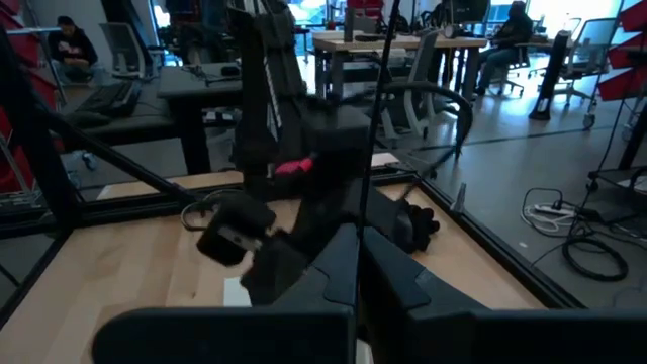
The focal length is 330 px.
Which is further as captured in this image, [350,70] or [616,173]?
[350,70]

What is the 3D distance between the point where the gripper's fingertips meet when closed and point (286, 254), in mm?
145

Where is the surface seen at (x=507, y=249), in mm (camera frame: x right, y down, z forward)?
(306, 110, 547)

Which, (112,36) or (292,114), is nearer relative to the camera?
(292,114)

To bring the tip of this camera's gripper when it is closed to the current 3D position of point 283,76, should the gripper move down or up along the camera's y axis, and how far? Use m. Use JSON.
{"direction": "up", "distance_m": 0.152}

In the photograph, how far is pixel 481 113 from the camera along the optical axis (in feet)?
13.671

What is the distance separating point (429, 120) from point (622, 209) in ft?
4.545

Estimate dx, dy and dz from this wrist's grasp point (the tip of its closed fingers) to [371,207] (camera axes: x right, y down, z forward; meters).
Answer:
(0.026, 0.001, 0.152)

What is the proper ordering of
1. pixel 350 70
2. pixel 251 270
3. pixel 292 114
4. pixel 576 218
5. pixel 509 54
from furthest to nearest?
1. pixel 509 54
2. pixel 350 70
3. pixel 576 218
4. pixel 292 114
5. pixel 251 270

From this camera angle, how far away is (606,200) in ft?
7.259

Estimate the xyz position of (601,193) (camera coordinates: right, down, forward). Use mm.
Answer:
(1950, 70, 2292)

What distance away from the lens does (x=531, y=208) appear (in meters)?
2.184

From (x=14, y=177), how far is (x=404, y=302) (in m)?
2.505

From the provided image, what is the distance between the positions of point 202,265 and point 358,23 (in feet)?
8.962

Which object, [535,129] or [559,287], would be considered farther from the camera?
[535,129]

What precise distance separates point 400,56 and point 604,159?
1985 mm

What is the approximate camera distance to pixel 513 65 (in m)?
4.259

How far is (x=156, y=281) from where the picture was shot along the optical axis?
50.2 centimetres

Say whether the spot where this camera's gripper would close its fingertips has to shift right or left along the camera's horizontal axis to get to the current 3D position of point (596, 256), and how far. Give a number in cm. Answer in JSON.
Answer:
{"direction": "right", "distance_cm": 145.8}

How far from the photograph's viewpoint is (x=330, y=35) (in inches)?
108.06

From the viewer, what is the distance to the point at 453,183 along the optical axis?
2.548 metres

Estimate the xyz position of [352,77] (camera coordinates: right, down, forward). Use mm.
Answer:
(244, -992, 3056)

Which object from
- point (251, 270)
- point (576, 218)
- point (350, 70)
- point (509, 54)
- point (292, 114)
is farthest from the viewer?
point (509, 54)

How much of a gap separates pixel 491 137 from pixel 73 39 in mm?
4590

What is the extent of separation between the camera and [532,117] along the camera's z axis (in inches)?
155.60

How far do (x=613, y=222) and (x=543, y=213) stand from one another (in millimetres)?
365

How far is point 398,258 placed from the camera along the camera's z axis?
0.262 feet
